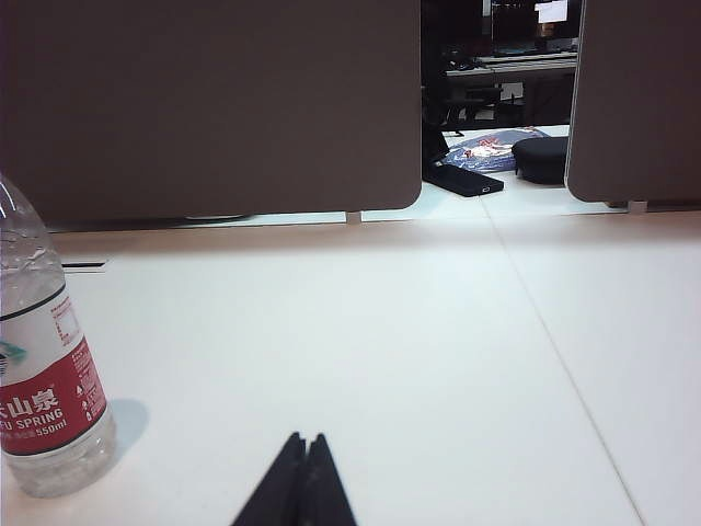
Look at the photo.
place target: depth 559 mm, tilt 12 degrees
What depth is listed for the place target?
559 mm
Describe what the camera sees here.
A clear plastic water bottle stands at the left on a white tabletop, and the dark tips of a gripper poke in from the bottom. Dark panels run along the back of the table. Through the gap between them, a black rounded case, a plastic-wrapped item and another desk can be seen.
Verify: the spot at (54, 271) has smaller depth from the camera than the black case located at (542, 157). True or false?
True.
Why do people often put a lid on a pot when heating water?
A lid traps heat and steam, so the water boils sooner and uses less energy.
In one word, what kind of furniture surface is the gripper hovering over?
Table
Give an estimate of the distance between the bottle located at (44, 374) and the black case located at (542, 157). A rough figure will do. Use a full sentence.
distance from the bottle located at (44, 374) to the black case located at (542, 157) is roughly 0.78 metres
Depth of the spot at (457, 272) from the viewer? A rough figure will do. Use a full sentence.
Relative to the camera, the spot at (457, 272) sits at a depth of 0.57 metres.
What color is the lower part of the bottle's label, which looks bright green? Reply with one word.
Red
